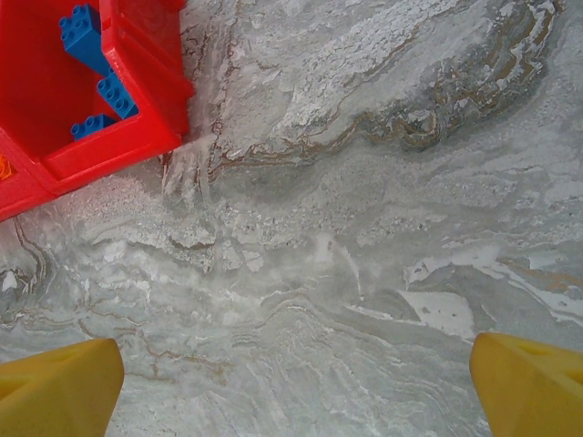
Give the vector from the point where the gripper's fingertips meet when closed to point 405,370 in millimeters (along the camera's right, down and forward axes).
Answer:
(55, 39, 81)

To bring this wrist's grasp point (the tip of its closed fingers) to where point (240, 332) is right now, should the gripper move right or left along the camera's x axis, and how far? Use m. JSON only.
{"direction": "left", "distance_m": 0.033}

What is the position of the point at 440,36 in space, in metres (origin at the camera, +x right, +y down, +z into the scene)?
(0.085, -0.104, 0.202)

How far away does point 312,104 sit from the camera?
0.747 ft

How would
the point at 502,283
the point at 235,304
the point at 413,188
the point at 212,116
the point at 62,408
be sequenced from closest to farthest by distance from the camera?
the point at 62,408 → the point at 502,283 → the point at 413,188 → the point at 235,304 → the point at 212,116

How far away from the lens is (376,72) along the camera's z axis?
0.214 metres

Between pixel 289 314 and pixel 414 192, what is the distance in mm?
98

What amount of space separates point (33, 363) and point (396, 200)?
0.168 metres

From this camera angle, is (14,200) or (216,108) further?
(14,200)

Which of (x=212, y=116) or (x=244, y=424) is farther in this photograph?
(x=212, y=116)

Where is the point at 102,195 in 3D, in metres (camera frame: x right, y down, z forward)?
(-0.157, -0.020, 0.293)

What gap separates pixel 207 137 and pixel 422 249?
167 millimetres

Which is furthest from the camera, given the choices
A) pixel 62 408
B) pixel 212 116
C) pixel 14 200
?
pixel 14 200

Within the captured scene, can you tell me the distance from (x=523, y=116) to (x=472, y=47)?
4.9cm

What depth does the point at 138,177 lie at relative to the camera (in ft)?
0.916

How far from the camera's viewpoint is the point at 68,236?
0.986 feet

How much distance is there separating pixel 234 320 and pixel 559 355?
0.175 metres

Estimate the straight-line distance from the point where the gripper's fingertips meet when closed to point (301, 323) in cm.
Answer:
11.1

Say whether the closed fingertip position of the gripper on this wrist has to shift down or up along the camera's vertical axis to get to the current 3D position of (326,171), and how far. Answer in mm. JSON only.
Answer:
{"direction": "up", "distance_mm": 64}

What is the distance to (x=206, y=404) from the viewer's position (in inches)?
8.48

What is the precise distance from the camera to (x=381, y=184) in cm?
19.9

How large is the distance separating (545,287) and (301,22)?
21.7 centimetres

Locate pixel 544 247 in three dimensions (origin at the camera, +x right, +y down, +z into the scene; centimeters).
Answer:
(11.5, 1.3, 16.2)

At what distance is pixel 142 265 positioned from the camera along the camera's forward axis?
0.259m

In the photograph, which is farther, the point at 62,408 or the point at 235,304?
the point at 235,304

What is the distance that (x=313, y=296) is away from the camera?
0.662 ft

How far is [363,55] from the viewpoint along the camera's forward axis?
0.220m
